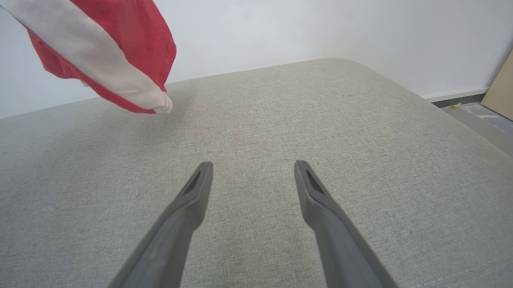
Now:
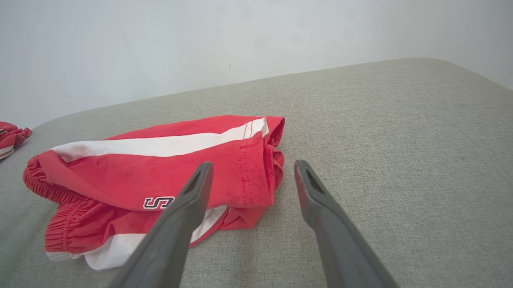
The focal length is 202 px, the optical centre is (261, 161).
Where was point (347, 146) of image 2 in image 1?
[254, 132]
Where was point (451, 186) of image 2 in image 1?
[326, 155]
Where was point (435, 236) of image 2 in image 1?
hidden
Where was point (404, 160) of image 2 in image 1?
[296, 139]
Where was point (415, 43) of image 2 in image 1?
[331, 46]
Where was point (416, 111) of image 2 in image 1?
[313, 101]
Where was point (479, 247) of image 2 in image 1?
[339, 196]
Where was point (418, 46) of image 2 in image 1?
[334, 48]
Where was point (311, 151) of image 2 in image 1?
[225, 138]
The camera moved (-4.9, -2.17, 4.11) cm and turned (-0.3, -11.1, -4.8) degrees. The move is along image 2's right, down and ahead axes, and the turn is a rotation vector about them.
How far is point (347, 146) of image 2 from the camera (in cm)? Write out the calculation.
Same point in image 1: (254, 132)
Lens distortion: small
With the camera's turn undone = (254, 132) rotated by (0.3, 11.1, 4.8) degrees = (296, 132)
Shift in x = 296 - 347 = -51 px
Pixels from centre = 296 - 261 = 35 px
Depth = (focal length * move right - pixels from centre * move ahead) / shift = (202 * (-4.9) - 35 * 4.11) / (-51) = (-989.8 - 143.85) / (-51) = -1133.65 / (-51) = 22.2 cm
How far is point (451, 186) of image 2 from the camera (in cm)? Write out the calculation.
Same point in image 1: (326, 155)
Lens distortion: too large to triangulate
Estimated depth ~ 17.0 cm
